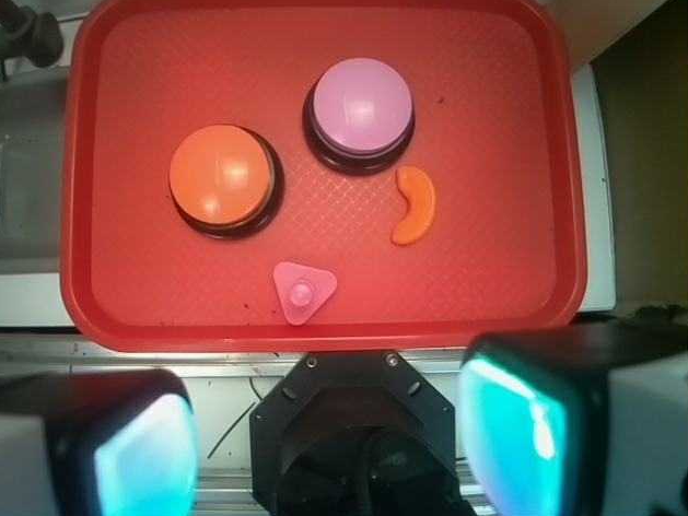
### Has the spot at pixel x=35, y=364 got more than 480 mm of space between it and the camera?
No.

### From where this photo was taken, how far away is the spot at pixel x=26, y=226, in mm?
~265 mm.

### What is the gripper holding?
The gripper isn't holding anything.

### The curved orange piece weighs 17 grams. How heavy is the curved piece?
It weighs 17 grams.

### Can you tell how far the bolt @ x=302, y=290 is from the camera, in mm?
~223 mm.

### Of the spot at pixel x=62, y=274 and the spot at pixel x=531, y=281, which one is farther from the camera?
The spot at pixel x=531, y=281.

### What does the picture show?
A red tray holds an orange domed button, a pink-purple domed button, a curved orange piece and a pink triangular piece, with a gripper at the bottom edge.

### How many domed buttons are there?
There are two domed buttons.

